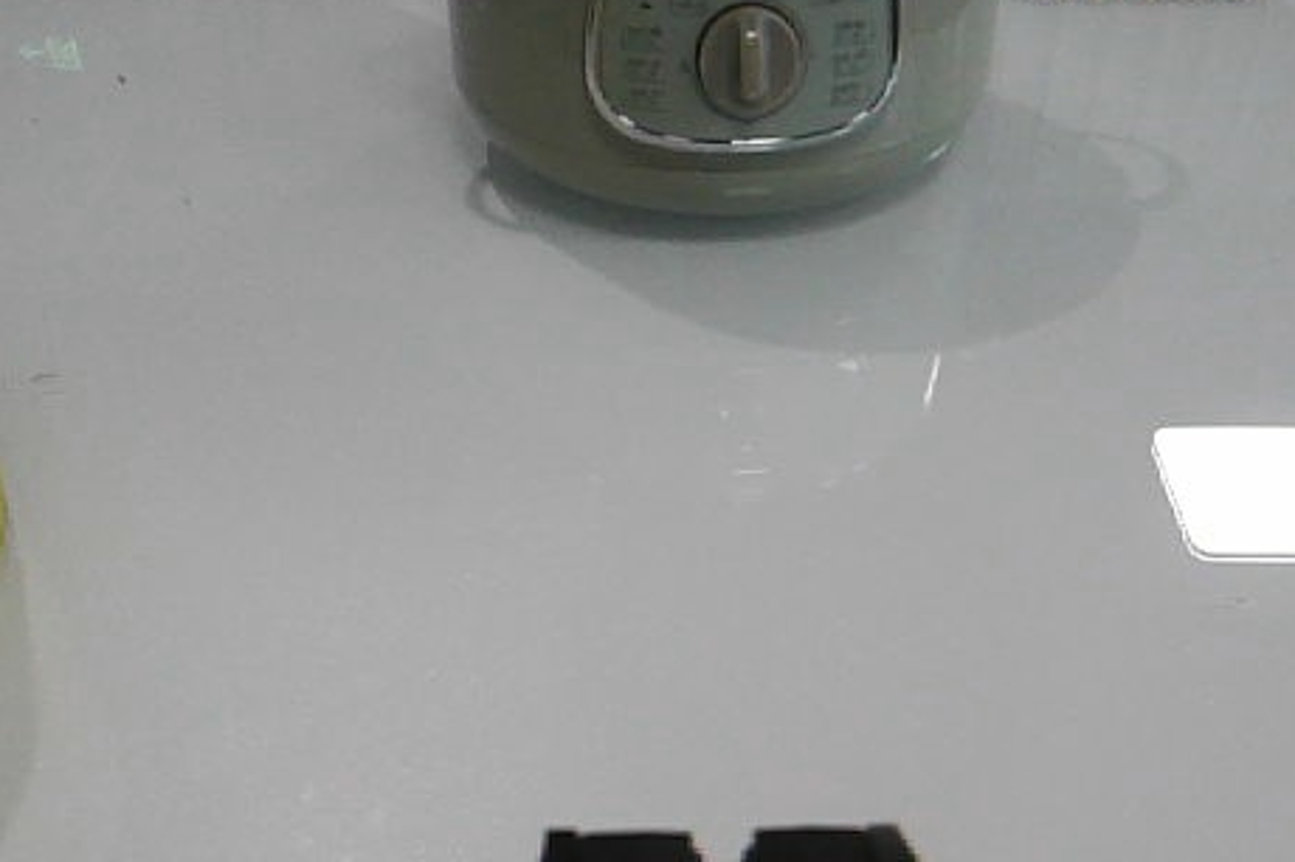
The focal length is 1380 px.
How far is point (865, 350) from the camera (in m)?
0.535
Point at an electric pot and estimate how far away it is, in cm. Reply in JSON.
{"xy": [677, 63], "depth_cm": 52.9}
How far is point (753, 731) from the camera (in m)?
0.392
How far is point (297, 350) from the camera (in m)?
0.537
